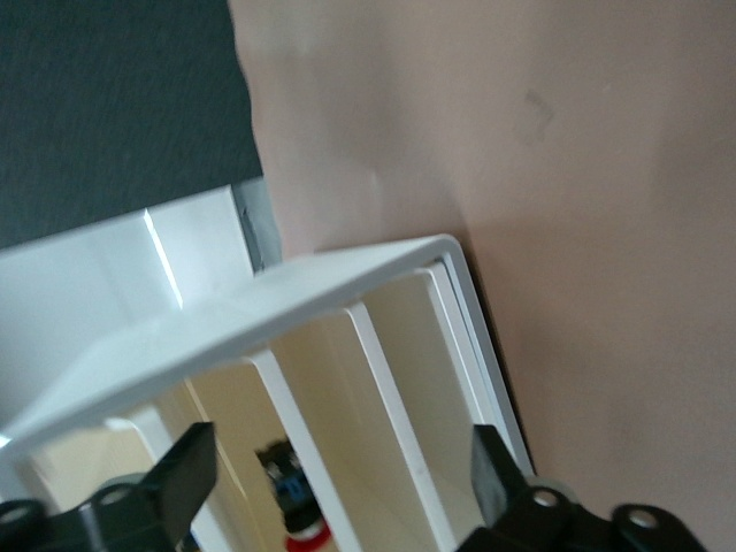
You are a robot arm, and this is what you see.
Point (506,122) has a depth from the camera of 24.9 cm.
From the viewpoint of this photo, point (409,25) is 28.7 cm away.
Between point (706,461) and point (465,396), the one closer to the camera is point (706,461).
